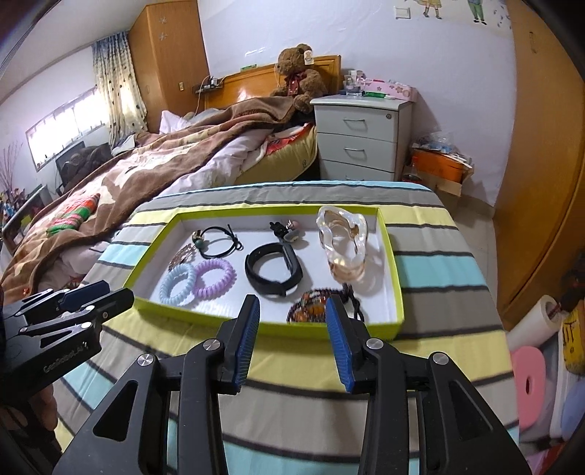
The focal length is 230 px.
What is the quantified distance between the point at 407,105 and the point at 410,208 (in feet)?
2.874

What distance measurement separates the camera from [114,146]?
5.805ft

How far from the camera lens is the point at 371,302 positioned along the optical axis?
192 millimetres

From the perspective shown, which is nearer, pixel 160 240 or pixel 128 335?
pixel 128 335

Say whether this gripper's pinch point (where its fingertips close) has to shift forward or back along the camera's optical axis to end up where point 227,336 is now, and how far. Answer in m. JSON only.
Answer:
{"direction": "back", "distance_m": 0.045}

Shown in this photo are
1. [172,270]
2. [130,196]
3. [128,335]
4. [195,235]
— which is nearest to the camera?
[128,335]

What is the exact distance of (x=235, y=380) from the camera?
0.065 metres

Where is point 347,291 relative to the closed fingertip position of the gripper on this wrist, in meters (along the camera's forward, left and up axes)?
(0.058, -0.048, -0.003)

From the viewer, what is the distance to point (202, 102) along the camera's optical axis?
5.855 ft

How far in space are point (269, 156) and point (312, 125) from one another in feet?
1.124

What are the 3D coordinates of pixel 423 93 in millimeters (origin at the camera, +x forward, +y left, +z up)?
(859, -722, 829)

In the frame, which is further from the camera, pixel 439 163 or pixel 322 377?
pixel 439 163

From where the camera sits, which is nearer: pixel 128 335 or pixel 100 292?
pixel 100 292

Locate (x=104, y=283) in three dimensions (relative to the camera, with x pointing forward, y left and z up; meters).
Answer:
(0.160, 0.181, -0.037)

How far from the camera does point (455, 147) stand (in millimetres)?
913

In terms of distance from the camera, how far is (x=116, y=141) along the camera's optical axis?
1769 millimetres

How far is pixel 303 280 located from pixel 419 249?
140 mm

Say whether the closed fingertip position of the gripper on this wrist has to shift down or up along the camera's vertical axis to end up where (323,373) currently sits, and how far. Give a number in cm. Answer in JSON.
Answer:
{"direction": "down", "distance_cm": 6.2}

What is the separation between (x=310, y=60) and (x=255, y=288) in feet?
3.988

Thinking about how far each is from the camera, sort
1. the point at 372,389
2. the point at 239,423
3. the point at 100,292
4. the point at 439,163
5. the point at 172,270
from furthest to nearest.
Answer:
the point at 439,163
the point at 172,270
the point at 100,292
the point at 239,423
the point at 372,389

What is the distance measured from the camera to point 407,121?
0.870 m

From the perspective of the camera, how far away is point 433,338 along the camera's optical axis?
0.501ft

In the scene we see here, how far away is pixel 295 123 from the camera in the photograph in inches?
40.71

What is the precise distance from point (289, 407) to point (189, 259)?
0.684 ft

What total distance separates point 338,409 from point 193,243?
0.854 ft

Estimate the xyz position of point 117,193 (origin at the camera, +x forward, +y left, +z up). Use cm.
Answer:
(70.3, 71.3, 21.5)

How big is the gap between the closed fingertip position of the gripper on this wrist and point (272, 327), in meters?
0.043
